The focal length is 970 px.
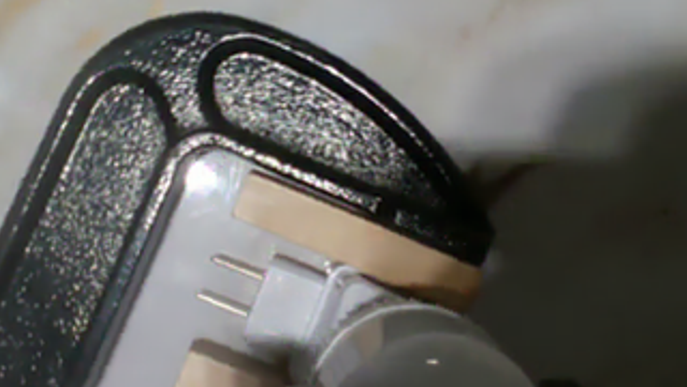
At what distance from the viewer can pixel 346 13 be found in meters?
0.314

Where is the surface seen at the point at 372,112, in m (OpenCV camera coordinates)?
(0.009, -0.025, 0.298)

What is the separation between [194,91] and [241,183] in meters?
0.034

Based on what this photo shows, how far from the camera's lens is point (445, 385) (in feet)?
0.644

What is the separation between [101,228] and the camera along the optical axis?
0.974 feet

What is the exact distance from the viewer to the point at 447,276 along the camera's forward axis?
0.959 ft

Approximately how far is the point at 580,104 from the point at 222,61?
116 mm

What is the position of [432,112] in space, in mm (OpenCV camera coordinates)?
(29, -26, 317)

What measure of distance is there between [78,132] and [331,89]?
0.263ft

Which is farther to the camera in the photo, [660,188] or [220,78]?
[660,188]

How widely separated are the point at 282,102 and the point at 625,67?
0.112 metres

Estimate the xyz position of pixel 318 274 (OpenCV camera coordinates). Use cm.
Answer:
(-0.8, 2.5, 30.1)

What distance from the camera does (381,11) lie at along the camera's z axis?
1.034ft

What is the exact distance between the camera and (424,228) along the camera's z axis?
0.962 feet

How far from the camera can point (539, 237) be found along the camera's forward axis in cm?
32.0

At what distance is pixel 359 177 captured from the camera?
29.7 centimetres

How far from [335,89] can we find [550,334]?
0.347 feet

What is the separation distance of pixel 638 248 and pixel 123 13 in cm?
18.2

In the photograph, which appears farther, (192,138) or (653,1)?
(653,1)

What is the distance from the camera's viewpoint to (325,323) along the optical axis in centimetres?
29.0
